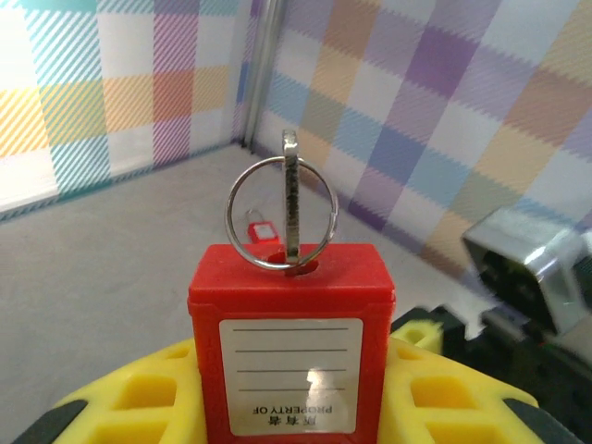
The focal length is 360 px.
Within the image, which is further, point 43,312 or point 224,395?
point 43,312

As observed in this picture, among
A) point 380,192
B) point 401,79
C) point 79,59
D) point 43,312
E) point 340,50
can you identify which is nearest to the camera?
point 43,312

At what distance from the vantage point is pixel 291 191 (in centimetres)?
6.6

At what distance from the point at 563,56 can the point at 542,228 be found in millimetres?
511

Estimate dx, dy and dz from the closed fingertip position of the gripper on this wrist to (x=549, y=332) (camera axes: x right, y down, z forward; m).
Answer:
(0.104, 0.009, 0.052)

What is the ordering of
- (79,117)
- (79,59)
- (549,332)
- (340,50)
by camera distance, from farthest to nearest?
(340,50) → (79,117) → (79,59) → (549,332)

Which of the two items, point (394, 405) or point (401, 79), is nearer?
point (394, 405)

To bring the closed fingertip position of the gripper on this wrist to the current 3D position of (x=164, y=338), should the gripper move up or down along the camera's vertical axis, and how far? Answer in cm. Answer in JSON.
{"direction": "down", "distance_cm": 9.8}

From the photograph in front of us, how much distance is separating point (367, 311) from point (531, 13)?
619 millimetres

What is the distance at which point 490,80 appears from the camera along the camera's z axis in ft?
1.82

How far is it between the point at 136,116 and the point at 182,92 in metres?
0.10

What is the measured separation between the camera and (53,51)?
0.46 metres

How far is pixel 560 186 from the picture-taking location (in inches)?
21.87

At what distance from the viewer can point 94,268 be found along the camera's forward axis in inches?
18.49

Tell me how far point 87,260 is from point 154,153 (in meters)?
0.27

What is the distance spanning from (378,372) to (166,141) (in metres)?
0.69

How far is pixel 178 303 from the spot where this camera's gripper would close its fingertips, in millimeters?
401

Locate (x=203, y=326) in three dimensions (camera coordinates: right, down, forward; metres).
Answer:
(-0.016, 0.019, 0.067)

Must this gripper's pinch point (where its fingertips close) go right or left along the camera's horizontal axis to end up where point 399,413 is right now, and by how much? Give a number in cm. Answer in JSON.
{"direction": "right", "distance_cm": 1.7}

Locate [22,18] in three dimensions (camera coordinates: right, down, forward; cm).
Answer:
(-31.0, -23.6, 41.7)

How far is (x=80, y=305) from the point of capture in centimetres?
42.6

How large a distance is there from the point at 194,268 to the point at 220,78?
409 millimetres

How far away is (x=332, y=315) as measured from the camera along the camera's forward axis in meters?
0.07

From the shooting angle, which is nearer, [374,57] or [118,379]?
[118,379]

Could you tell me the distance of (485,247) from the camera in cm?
14.9

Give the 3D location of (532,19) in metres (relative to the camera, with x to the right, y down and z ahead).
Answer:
(0.336, -0.283, 0.500)

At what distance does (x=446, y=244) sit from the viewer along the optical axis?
0.70m
